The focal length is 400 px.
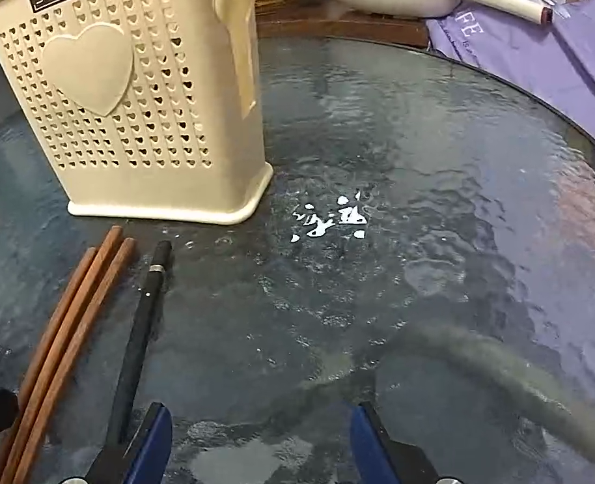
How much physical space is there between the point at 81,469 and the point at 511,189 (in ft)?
0.938

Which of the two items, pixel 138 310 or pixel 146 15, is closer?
pixel 146 15

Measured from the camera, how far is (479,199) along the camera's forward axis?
0.233 m

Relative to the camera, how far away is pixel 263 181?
0.782 ft

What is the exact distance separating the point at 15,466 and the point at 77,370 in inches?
2.10

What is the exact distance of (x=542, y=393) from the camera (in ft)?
0.446

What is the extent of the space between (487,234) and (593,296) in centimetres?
7.1

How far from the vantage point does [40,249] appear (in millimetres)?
220

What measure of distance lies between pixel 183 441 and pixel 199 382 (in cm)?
2.6

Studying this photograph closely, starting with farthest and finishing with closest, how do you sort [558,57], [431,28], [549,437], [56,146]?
[431,28] → [558,57] → [56,146] → [549,437]

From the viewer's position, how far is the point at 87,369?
0.503ft

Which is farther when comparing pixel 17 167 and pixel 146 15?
pixel 17 167

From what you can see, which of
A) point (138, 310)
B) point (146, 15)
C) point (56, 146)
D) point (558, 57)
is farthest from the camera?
point (558, 57)

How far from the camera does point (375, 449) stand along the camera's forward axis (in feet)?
0.292

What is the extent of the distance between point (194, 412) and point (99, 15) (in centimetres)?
17.5

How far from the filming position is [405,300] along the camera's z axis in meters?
0.176

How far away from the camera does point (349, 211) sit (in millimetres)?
225

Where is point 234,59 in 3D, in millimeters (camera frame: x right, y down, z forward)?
(-27, -85, 170)

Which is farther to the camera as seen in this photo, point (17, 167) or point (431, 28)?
point (431, 28)

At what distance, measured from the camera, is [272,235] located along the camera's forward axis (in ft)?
0.696

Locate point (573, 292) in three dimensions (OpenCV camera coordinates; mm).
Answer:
(147, 20, 175)

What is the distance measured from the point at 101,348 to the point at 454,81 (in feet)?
1.378

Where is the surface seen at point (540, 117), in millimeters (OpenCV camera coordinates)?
(244, -134, 337)
